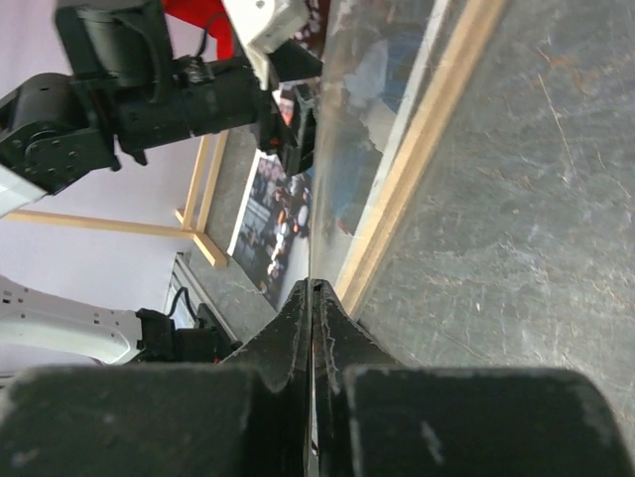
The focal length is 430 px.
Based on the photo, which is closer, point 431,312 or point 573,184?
point 573,184

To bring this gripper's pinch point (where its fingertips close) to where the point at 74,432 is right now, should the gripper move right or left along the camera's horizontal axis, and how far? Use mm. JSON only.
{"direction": "left", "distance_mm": 16}

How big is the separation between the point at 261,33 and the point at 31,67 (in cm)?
58.8

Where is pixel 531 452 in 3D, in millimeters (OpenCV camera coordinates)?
(15, 15, 30)

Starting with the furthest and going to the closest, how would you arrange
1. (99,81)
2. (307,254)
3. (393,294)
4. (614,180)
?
(307,254), (393,294), (99,81), (614,180)

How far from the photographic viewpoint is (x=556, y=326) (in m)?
0.271

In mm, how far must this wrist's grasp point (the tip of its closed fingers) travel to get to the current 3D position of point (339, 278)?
306

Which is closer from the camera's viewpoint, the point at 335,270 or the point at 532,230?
the point at 532,230

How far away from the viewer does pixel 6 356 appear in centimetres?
81.8

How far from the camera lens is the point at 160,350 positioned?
1.975 ft

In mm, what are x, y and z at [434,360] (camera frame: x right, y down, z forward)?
(94, 98, 345)

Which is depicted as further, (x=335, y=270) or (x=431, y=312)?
(x=335, y=270)

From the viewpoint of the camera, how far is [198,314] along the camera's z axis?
2.498ft

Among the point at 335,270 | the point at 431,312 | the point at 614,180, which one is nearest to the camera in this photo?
the point at 614,180

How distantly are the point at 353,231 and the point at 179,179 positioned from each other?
0.558 metres

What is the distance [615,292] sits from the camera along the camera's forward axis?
247 mm

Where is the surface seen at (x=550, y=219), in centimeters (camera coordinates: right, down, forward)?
(15.4, -1.3, 28.3)

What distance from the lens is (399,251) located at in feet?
1.289

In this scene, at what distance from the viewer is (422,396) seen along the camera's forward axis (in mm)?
32

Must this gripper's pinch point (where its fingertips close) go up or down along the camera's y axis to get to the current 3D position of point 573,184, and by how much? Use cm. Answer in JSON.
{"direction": "up", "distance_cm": 5.2}

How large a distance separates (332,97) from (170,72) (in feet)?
0.755

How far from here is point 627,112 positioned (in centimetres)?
25.3

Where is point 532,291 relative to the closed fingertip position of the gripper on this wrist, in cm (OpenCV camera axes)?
(14.6, 1.8, 13.7)

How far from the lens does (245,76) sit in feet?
1.143

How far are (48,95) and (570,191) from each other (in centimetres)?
37.2

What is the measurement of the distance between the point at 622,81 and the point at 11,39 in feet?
2.609

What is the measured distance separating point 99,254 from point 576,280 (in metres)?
0.845
